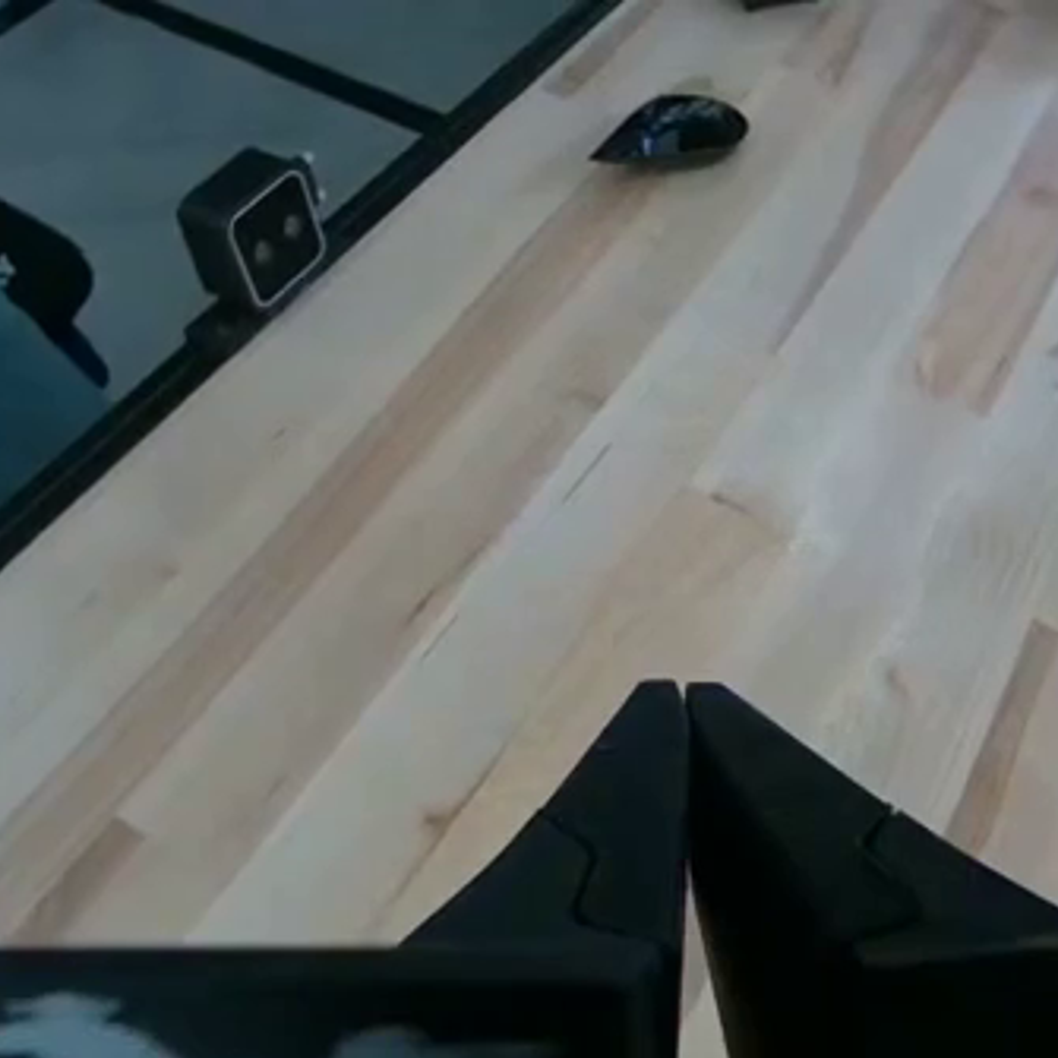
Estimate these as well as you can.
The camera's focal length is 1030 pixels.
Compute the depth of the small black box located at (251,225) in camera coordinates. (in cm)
38.9 cm.

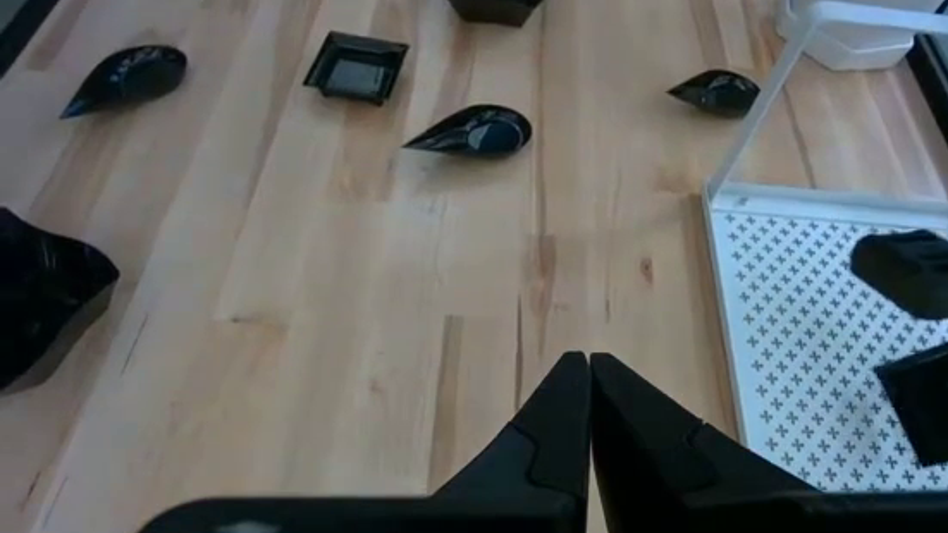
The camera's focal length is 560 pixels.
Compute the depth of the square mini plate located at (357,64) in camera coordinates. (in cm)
41.8 cm.

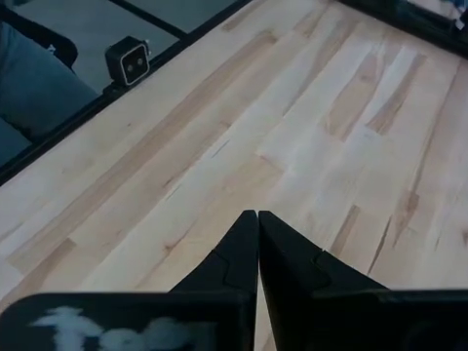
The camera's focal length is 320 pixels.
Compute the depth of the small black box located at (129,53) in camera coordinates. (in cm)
38.5 cm.

